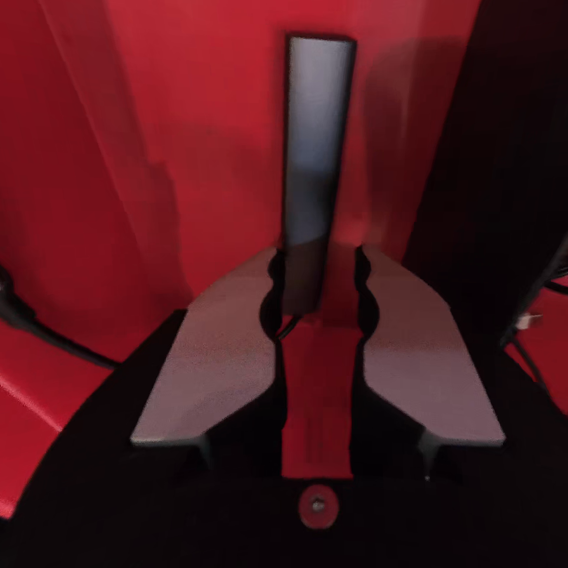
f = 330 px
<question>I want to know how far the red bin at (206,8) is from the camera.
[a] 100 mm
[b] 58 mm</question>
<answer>a</answer>
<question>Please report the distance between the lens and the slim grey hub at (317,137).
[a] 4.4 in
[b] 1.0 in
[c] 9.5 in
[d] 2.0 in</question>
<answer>a</answer>
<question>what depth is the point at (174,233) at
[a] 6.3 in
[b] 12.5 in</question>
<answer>a</answer>
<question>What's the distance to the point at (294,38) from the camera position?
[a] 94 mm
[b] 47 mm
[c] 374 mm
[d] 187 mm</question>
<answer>a</answer>
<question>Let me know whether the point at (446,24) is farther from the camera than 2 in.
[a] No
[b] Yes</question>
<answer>b</answer>
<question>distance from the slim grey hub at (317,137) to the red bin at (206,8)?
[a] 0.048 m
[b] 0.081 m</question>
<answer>a</answer>
